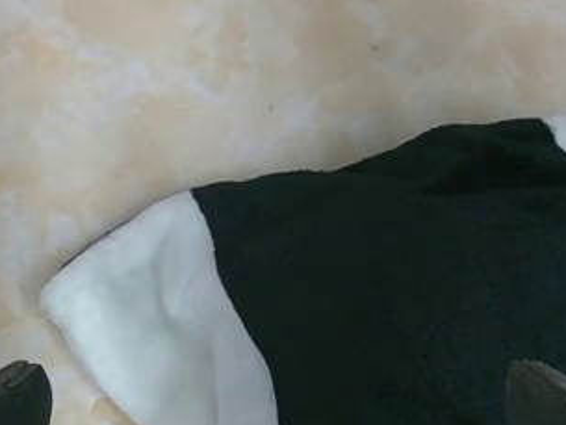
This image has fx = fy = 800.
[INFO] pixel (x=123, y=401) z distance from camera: 12.1 in.
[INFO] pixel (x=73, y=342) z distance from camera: 12.1 in.
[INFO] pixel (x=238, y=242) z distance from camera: 11.6 in.
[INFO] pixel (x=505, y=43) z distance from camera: 16.6 in.
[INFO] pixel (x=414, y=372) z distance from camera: 9.6 in.
